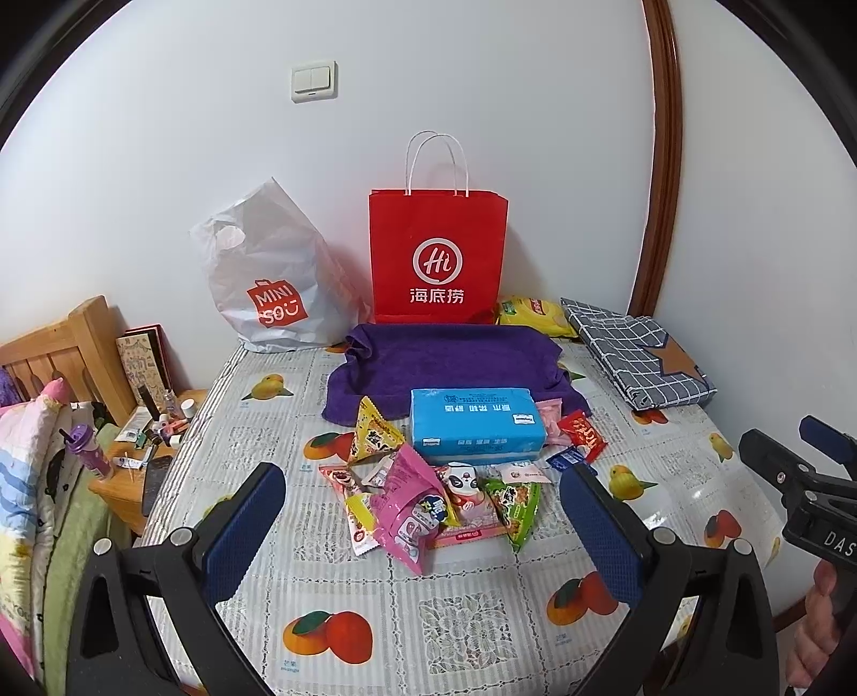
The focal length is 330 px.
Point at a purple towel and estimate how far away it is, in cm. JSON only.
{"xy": [450, 364], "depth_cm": 55.6}
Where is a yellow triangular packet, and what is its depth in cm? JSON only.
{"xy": [373, 437], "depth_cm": 35.6}
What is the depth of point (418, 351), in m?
0.584
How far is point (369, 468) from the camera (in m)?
0.378
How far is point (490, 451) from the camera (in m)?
0.368
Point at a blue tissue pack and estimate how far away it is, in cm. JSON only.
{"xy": [477, 423], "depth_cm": 36.5}
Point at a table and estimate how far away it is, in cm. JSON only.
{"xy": [482, 643], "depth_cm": 21.3}
